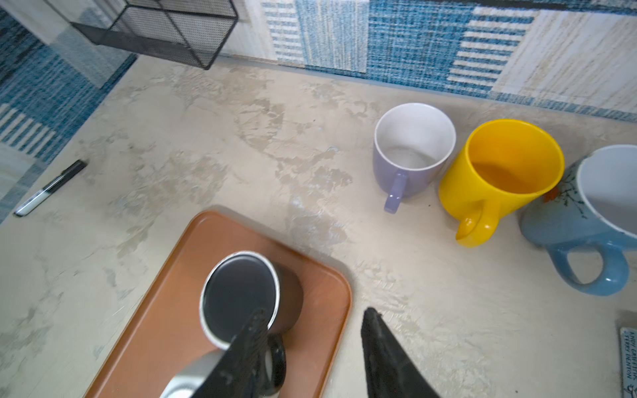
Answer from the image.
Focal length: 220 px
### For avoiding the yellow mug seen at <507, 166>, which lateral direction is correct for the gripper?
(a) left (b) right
a

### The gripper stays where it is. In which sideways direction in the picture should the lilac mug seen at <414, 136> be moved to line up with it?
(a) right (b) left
b

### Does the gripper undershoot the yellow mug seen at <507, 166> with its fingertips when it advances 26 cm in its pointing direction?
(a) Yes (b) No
b

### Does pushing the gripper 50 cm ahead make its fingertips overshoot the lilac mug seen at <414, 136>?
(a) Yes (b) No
a

